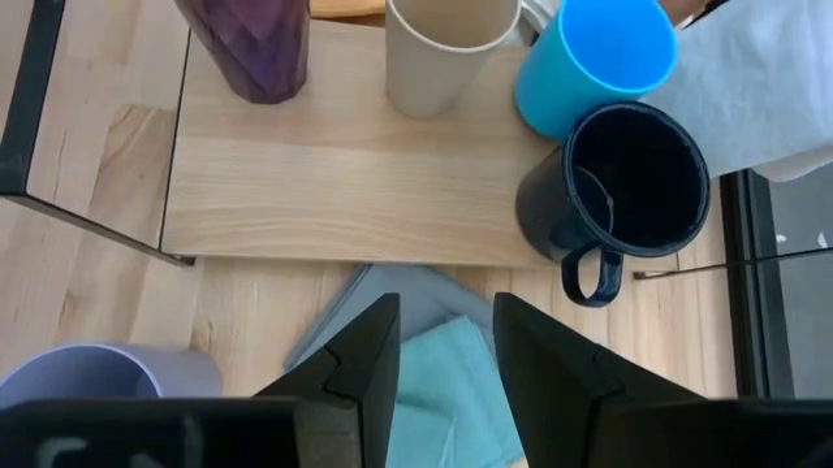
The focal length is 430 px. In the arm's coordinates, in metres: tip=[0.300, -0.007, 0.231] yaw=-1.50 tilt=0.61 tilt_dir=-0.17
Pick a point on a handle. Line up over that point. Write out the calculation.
Handle: at (608, 285)
Spot straight below the gripper: (375, 327)
Gap right in the picture ~ 0.137 m
Gap up in the picture ~ 0.024 m
Picture right, in the arm's axes = (cos(yaw), sin(yaw)) = (cos(-1.50), sin(-1.50)) = (0.071, -0.997)
Picture up, in the arm's axes = (-sin(yaw), cos(yaw)) = (0.997, 0.071)
Move = gap right * picture right + gap up * picture up = 0.137 * (0.071, -0.997) + 0.024 * (0.997, 0.071) = (0.034, -0.135) m
New position = tip + move = (0.300, -0.007) + (0.034, -0.135) = (0.334, -0.142) m
Length of the move = sqrt(0.034**2 + (-0.135)**2) = 0.139 m
Lined up before moving (within 0.02 m)? 0.139 >= 0.02, so no
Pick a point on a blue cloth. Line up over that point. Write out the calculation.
Blue cloth: at (449, 377)
Spot straight below the gripper: (375, 327)
Gap right in the picture ~ 0.058 m
Gap up in the picture ~ -0.038 m
Picture right, in the arm's axes = (cos(yaw), sin(yaw)) = (cos(-1.50), sin(-1.50)) = (0.071, -0.997)
Picture up, in the arm's axes = (-sin(yaw), cos(yaw)) = (0.997, 0.071)
Move = gap right * picture right + gap up * picture up = 0.058 * (0.071, -0.997) + (-0.038) * (0.997, 0.071) = (-0.034, -0.061) m
New position = tip + move = (0.300, -0.007) + (-0.034, -0.061) = (0.266, -0.068) m
Length of the move = sqrt((-0.034)**2 + (-0.061)**2) = 0.070 m
Lined up before moving (within 0.02 m)? 0.070 >= 0.02, so no
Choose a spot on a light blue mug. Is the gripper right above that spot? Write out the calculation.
Light blue mug: at (603, 56)
Spot straight below the gripper: (375, 327)
Gap right in the picture ~ 0.154 m
Gap up in the picture ~ 0.195 m
Picture right, in the arm's axes = (cos(yaw), sin(yaw)) = (cos(-1.50), sin(-1.50)) = (0.071, -0.997)
Picture up, in the arm's axes = (-sin(yaw), cos(yaw)) = (0.997, 0.071)
Move = gap right * picture right + gap up * picture up = 0.154 * (0.071, -0.997) + 0.195 * (0.997, 0.071) = (0.205, -0.140) m
New position = tip + move = (0.300, -0.007) + (0.205, -0.140) = (0.505, -0.147) m
Length of the move = sqrt(0.205**2 + (-0.140)**2) = 0.248 m
Lined up (within 0.02 m)? 0.248 >= 0.02, so no
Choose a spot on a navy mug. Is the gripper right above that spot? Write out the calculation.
Navy mug: at (612, 199)
Spot straight below the gripper: (375, 327)
Gap right in the picture ~ 0.183 m
Gap up in the picture ~ 0.101 m
Picture right, in the arm's axes = (cos(yaw), sin(yaw)) = (cos(-1.50), sin(-1.50)) = (0.071, -0.997)
Picture up, in the arm's axes = (-sin(yaw), cos(yaw)) = (0.997, 0.071)
Move = gap right * picture right + gap up * picture up = 0.183 * (0.071, -0.997) + 0.101 * (0.997, 0.071) = (0.114, -0.175) m
New position = tip + move = (0.300, -0.007) + (0.114, -0.175) = (0.414, -0.182) m
Length of the move = sqrt(0.114**2 + (-0.175)**2) = 0.209 m
Lined up (within 0.02 m)? 0.209 >= 0.02, so no
